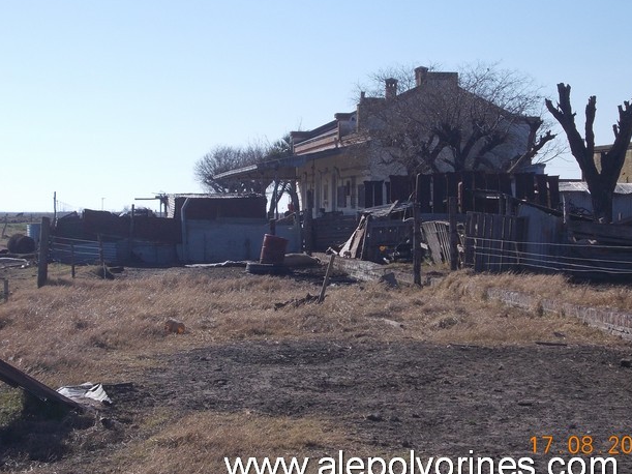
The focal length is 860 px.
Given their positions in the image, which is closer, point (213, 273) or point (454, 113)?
point (213, 273)

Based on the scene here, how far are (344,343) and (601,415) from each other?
16.9 ft

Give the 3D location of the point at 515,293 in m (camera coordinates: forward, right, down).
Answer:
(14.44, 3.37, 0.95)

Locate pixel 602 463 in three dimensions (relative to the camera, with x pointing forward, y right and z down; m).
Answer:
(5.93, 1.99, 1.57)

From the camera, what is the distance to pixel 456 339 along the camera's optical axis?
11.9 metres

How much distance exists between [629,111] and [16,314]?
51.5 ft

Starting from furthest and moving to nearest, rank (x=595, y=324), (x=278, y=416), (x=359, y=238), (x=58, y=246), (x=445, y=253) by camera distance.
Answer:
1. (x=58, y=246)
2. (x=359, y=238)
3. (x=445, y=253)
4. (x=595, y=324)
5. (x=278, y=416)

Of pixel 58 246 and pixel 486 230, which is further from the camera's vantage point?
pixel 58 246

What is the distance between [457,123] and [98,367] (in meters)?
25.0

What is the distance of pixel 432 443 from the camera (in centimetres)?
651

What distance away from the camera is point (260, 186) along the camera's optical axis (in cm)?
5371

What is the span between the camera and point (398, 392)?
8.51 meters

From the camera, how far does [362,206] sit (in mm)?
38187

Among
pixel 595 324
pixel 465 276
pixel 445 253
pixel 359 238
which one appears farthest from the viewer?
pixel 359 238

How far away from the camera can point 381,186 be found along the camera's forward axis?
30088 mm

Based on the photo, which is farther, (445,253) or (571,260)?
(445,253)

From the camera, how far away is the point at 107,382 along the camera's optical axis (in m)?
9.15

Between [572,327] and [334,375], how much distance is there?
429cm

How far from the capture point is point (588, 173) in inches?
884

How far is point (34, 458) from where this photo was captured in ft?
21.0

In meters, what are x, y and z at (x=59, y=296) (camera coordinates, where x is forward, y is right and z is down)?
(17.29, -5.13, 1.19)

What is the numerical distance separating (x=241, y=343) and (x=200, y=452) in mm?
6150

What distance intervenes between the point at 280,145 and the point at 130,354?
56433 mm
